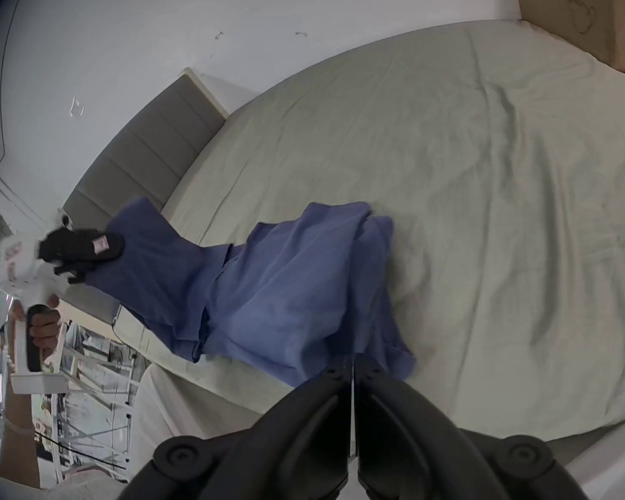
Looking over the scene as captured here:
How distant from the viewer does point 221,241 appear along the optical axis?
1.336 ft

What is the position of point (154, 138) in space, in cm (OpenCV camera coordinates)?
(-67.8, -46.2, 82.4)

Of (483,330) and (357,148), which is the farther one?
(357,148)

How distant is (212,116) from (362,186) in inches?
45.96

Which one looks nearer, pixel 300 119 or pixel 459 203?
pixel 459 203

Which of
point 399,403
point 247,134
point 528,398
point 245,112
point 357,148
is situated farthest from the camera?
point 245,112

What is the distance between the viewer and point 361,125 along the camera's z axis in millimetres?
367

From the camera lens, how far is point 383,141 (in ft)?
1.030

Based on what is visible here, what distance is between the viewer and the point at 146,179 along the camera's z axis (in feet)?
2.640

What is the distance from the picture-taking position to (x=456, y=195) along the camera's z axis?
21.0cm

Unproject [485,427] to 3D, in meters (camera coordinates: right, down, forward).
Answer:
(0.114, 0.124, 0.107)

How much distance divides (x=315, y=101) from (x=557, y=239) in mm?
590

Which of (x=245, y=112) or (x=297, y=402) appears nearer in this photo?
(x=297, y=402)

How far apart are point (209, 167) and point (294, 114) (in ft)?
1.091

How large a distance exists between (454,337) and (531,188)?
0.166 metres

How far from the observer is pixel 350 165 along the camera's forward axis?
32.1cm

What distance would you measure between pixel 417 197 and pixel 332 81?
0.566 meters

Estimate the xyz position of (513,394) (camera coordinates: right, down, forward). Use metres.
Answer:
(0.136, 0.102, 0.107)

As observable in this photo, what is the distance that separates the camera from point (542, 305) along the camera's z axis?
12.1 centimetres

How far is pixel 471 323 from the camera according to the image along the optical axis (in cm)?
15.0

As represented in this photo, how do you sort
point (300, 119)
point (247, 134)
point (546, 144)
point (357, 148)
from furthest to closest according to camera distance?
point (247, 134)
point (300, 119)
point (357, 148)
point (546, 144)

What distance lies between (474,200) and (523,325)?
12.7 centimetres

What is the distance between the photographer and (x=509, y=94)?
23.4cm
